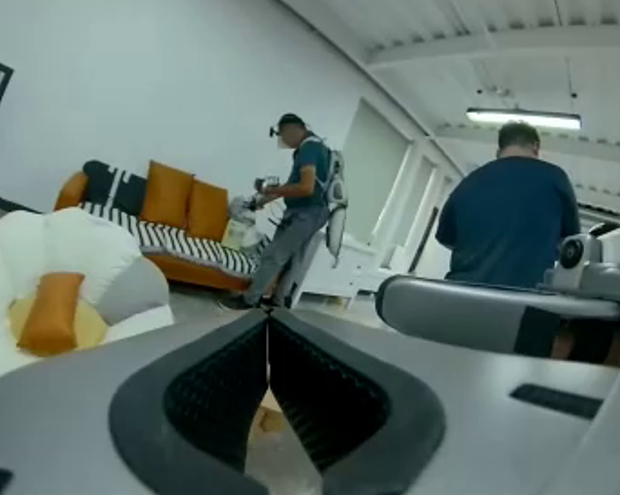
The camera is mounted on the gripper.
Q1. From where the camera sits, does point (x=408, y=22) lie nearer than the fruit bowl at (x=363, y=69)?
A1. The camera can't see the fruit bowl from here.

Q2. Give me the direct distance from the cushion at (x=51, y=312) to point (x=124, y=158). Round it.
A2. It comes to 1.5 meters.

